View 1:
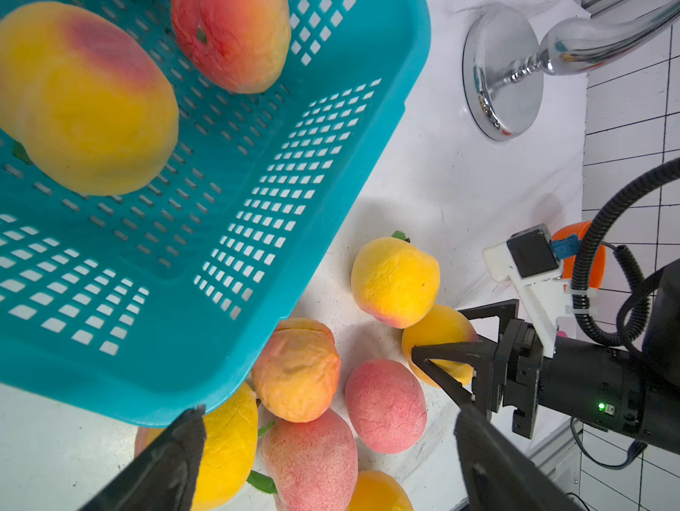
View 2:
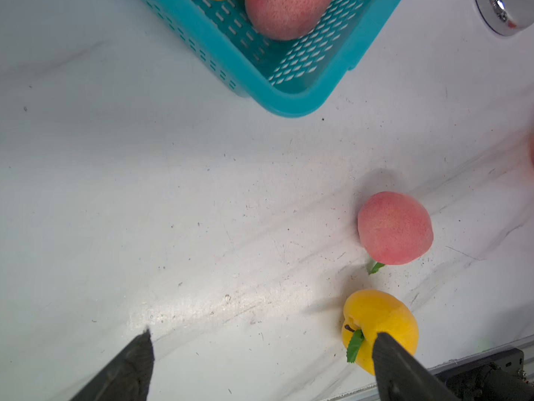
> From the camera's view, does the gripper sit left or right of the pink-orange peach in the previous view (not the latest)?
right
